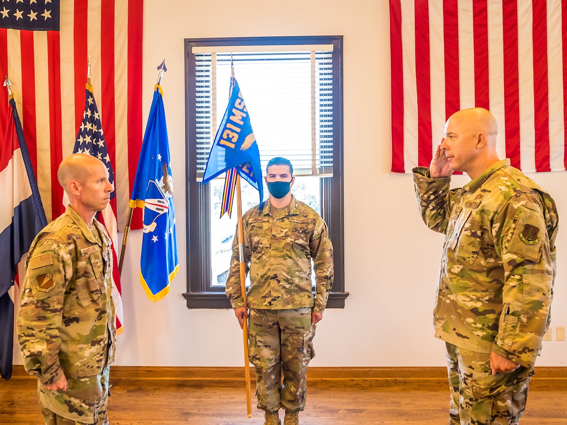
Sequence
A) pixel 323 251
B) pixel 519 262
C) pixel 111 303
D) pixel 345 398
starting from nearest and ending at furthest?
pixel 519 262 → pixel 111 303 → pixel 323 251 → pixel 345 398

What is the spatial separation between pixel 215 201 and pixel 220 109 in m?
0.75

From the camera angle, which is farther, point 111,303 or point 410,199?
point 410,199

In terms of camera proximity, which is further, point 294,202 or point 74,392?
point 294,202

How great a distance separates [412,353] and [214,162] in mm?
2277

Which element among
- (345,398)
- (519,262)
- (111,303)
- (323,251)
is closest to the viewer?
(519,262)

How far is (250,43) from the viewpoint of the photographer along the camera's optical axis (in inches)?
163

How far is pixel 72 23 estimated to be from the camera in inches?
165

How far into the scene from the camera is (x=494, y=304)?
190 cm

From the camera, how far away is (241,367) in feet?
13.5

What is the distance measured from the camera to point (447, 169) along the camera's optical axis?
221 cm

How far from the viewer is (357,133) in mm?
4158

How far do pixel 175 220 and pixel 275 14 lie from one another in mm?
1848

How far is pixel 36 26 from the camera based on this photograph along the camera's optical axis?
4.17m

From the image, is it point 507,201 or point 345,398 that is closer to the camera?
point 507,201

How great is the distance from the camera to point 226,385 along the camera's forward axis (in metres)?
4.05

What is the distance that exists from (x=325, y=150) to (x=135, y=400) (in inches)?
95.5

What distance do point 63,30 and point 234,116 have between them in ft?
6.55

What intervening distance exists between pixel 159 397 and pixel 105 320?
78.2 inches

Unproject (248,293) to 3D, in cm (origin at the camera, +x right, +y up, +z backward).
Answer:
(-21, -49, -306)

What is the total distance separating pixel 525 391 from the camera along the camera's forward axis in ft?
6.42

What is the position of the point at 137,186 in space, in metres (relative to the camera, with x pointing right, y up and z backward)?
(-1.11, 0.20, -3.83)

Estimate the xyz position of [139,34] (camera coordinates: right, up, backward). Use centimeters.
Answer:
(-117, 144, -416)
